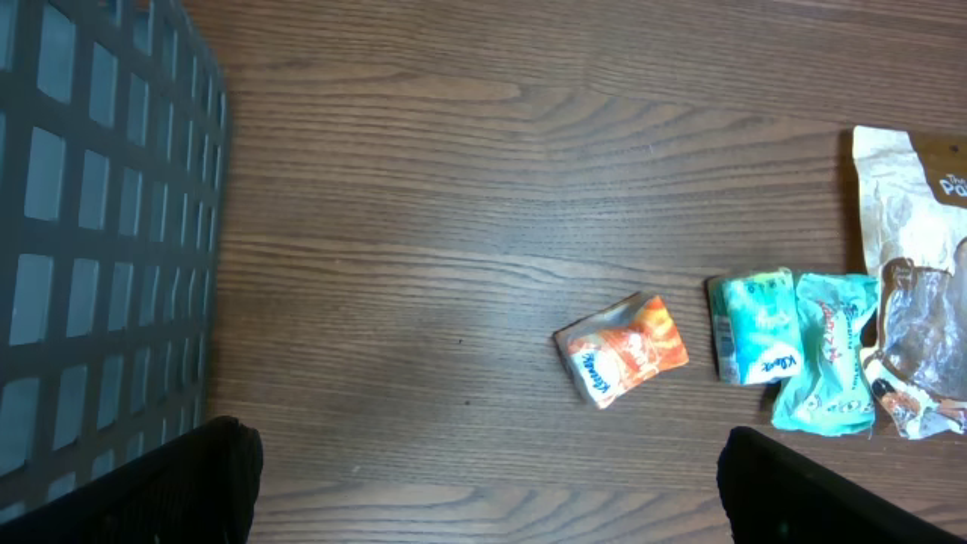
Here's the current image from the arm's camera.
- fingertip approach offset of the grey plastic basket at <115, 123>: 4 in
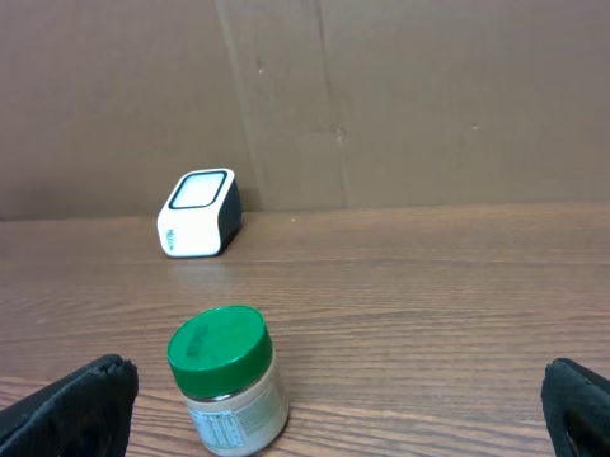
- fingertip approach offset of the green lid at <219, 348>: 5 in
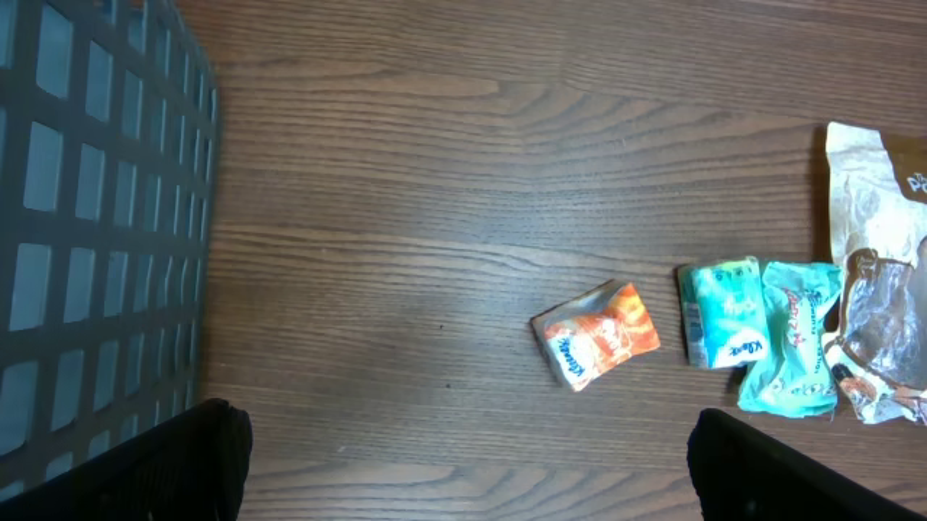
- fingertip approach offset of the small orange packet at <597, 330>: 8 in
